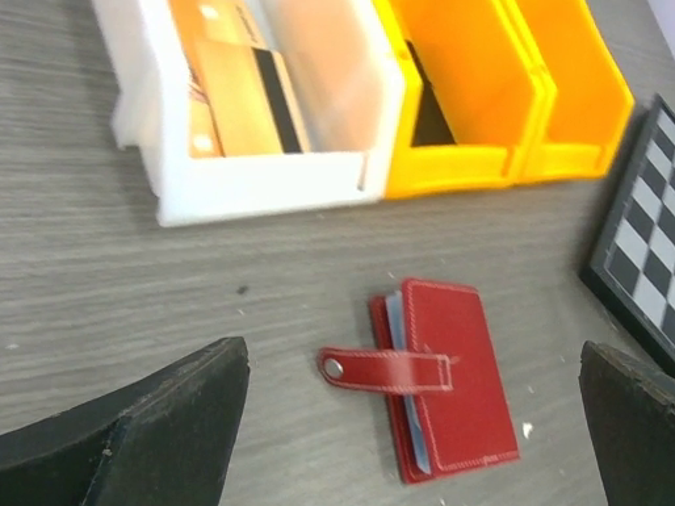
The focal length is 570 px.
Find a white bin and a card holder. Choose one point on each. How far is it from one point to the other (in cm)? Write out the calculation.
White bin: pixel (313, 8), depth ≈ 31.6 cm
Card holder: pixel (440, 372), depth ≈ 29.6 cm
Gap across the image ≈ 21.3 cm
Depth gap = 31.6 − 29.6 = 2.0 cm
Distance = √(gap across the image² + depth gap²) = √(21.3² + 2.0²) = 21.4 cm
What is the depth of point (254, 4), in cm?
34.4
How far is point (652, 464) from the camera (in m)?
0.104
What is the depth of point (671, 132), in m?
0.614
